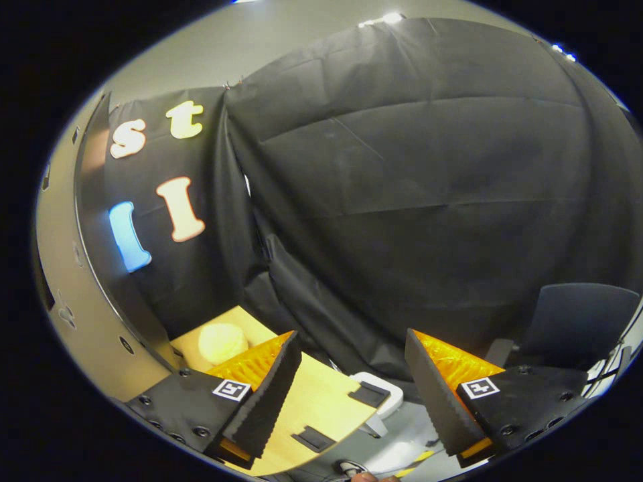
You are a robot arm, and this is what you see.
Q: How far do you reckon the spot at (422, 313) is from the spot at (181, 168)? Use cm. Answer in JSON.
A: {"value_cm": 120.2}
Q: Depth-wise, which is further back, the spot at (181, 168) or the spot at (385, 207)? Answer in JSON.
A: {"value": "spot at (181, 168)"}
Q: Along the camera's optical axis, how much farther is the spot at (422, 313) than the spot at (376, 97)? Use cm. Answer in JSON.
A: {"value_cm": 13.5}
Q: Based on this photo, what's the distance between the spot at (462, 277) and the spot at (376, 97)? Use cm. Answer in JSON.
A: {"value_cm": 67.3}
